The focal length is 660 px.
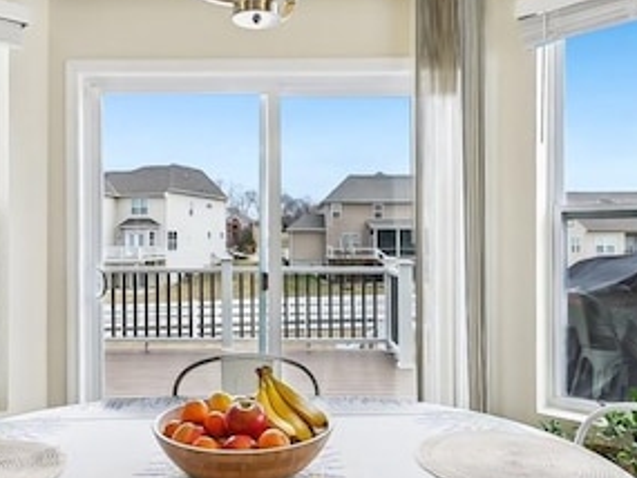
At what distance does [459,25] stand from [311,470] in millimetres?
2131

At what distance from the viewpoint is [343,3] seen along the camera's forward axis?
2.98m

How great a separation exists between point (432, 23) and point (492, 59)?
1.02 ft

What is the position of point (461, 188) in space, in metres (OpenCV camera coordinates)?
(0.62, -0.22, 2.97)

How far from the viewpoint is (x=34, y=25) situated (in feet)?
9.33

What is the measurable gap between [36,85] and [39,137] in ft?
0.75

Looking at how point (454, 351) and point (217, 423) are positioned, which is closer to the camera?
point (217, 423)

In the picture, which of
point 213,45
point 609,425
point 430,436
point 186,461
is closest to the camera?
point 186,461

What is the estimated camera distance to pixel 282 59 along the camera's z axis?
296 centimetres

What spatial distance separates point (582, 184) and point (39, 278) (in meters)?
2.40

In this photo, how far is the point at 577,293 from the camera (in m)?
2.92

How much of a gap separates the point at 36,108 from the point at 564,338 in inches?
99.3

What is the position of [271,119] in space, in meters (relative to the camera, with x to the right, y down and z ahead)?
(-0.23, -0.56, 3.08)

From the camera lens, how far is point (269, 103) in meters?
3.08

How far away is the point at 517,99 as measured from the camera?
2.92 metres

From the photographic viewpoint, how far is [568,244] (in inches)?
115

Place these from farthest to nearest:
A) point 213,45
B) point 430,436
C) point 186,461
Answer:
point 213,45, point 430,436, point 186,461

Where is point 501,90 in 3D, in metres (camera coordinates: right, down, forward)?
(0.79, -0.65, 2.96)

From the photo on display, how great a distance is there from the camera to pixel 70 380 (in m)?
2.94

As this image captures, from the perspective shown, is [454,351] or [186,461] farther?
[454,351]

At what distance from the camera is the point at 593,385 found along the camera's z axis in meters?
2.89

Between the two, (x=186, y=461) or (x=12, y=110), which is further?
(x=12, y=110)

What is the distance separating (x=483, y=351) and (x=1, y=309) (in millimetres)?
2119
